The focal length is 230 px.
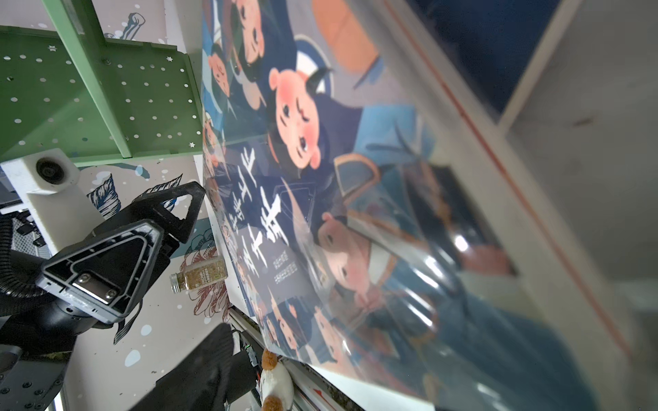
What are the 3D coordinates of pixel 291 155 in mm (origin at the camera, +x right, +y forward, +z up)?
(-13, 80, 15)

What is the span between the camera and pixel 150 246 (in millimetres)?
185

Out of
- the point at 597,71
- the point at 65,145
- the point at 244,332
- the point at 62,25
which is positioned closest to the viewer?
the point at 597,71

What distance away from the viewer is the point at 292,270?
0.109 metres

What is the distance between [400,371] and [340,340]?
3.0cm

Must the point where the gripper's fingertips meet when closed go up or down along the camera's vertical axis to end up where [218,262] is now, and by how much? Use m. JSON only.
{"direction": "down", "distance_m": 0.089}

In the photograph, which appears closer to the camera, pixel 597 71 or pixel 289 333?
pixel 597 71

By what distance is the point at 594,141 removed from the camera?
5.3 cm

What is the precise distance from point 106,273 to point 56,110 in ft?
1.014

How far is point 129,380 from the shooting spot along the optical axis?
1.855 feet

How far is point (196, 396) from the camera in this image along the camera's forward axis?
0.231 feet

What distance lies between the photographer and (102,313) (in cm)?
18.9

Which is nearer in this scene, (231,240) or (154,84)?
(231,240)

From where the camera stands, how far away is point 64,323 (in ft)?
0.775

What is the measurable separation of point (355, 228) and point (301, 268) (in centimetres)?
4.6

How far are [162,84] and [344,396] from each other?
512 mm

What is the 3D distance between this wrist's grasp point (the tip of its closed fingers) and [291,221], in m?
0.045

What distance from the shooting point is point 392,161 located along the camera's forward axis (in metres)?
0.047

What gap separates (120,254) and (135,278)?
27mm

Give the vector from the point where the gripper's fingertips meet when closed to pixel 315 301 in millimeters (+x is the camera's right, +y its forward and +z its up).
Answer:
(-4, 4, 11)

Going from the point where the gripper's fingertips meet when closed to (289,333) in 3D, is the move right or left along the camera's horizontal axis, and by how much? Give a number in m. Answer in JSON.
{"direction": "left", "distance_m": 0.023}

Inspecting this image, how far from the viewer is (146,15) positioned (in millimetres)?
582

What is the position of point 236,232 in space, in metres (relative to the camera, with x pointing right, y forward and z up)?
(-0.074, 0.188, -0.023)

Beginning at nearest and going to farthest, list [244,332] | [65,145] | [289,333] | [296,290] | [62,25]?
1. [296,290]
2. [289,333]
3. [62,25]
4. [65,145]
5. [244,332]

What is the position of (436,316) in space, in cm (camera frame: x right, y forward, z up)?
(2.3, 4.9, -2.3)

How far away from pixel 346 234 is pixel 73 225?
281mm

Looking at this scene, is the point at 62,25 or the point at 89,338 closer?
the point at 62,25
